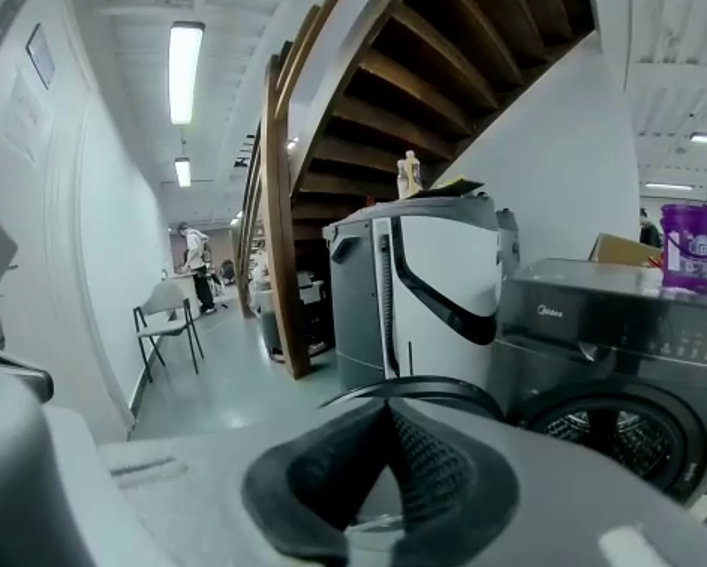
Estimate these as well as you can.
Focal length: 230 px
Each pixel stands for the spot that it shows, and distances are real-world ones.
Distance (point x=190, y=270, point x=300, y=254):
2715 mm
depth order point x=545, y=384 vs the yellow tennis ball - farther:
Not found
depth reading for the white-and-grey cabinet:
686 mm
